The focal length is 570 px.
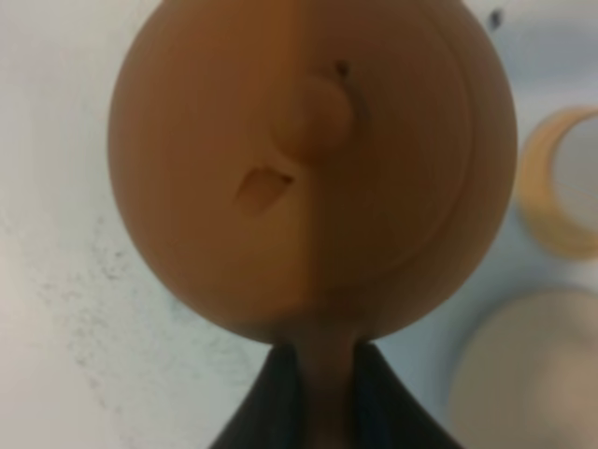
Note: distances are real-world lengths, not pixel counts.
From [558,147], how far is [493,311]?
0.257ft

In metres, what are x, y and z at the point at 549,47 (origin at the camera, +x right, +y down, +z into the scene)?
(0.112, -0.080, 0.258)

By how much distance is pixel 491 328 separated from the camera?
10.15 inches

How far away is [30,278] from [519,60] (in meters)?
0.223

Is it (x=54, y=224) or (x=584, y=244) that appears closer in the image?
(x=54, y=224)

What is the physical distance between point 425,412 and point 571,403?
0.211m

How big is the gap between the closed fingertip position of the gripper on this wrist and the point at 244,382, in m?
0.125

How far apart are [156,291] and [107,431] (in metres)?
0.058

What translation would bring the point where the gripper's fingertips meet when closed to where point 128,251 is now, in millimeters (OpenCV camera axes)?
(-70, -20, 103)

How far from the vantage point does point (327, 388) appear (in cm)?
10.2

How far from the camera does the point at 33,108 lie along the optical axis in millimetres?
210

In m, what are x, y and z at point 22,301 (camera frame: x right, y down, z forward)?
(-0.104, 0.028, 0.216)

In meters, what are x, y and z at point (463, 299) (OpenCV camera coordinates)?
(0.073, 0.033, 0.257)

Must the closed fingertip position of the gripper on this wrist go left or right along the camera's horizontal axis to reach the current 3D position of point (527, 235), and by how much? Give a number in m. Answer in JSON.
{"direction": "right", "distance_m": 0.100}

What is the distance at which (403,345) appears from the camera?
252 mm

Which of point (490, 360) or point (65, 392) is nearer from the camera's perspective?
point (65, 392)

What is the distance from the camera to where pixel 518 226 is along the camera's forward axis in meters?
0.260

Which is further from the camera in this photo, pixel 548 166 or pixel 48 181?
pixel 548 166

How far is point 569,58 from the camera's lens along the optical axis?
261 millimetres

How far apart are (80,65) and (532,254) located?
0.207m

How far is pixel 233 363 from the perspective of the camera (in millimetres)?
236

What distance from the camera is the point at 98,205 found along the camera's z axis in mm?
219

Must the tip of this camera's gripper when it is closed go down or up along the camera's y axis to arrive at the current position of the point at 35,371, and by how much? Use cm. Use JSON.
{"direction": "down", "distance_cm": 2.5}

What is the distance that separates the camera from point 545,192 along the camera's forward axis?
10.06 inches

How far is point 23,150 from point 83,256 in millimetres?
44
